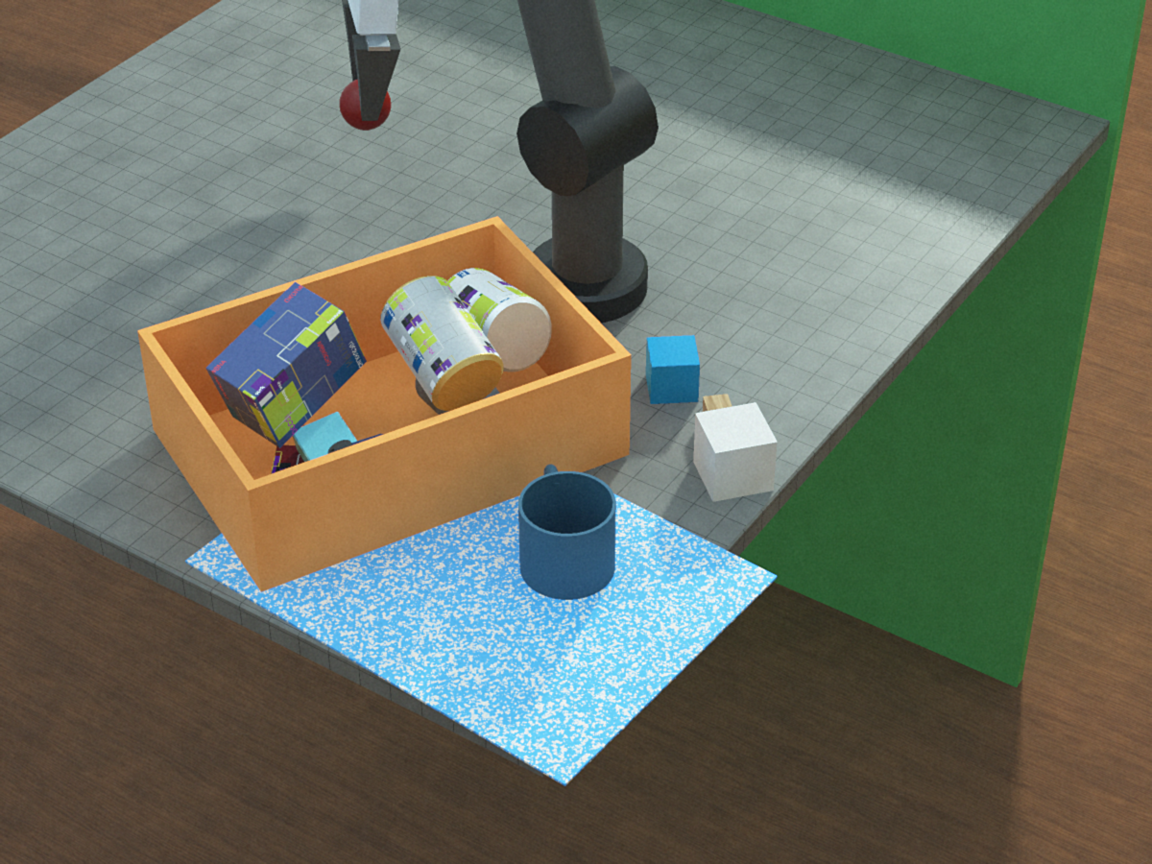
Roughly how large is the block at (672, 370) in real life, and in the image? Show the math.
True size: about 6.5 cm
Edge pixels: (671, 336), (674, 402)
Size in pixels = sqrt((674 - 671)^2 + (402 - 336)^2) = 66 px
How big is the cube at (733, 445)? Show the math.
True size: about 8.2 cm
Edge pixels: (727, 408), (742, 495)
Size in pixels = sqrt((742 - 727)^2 + (495 - 408)^2) = 88 px
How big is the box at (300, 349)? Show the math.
True size: about 14.5 cm
Edge pixels: (233, 417), (341, 309)
Size in pixels = sqrt((341 - 233)^2 + (417 - 309)^2) = 153 px
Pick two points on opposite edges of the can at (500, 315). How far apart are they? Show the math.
True size: about 5.5 cm
Edge pixels: (480, 328), (530, 297)
Size in pixels = sqrt((530 - 480)^2 + (328 - 297)^2) = 59 px
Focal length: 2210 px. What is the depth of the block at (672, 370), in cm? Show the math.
Distance = focal length * true size / size in pixels = 2210 * 6.5 / 66 = 217.7 cm
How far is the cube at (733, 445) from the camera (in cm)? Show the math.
Distance = focal length * true size / size in pixels = 2210 * 8.2 / 88 = 205.9 cm
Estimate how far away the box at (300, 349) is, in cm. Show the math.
Distance = focal length * true size / size in pixels = 2210 * 14.5 / 153 = 209.4 cm
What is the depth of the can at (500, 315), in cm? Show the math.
Distance = focal length * true size / size in pixels = 2210 * 5.5 / 59 = 206.0 cm
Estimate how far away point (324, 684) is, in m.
3.17
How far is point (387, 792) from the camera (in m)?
3.02
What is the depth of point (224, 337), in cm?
210.5
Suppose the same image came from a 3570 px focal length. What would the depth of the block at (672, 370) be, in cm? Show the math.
Distance = focal length * true size / size in pixels = 3570 * 6.5 / 66 = 351.6 cm
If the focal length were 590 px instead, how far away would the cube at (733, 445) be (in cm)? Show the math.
Distance = focal length * true size / size in pixels = 590 * 8.2 / 88 = 55.0 cm
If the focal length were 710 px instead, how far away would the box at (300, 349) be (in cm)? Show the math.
Distance = focal length * true size / size in pixels = 710 * 14.5 / 153 = 67.3 cm
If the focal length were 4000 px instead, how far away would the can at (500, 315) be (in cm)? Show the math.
Distance = focal length * true size / size in pixels = 4000 * 5.5 / 59 = 372.9 cm
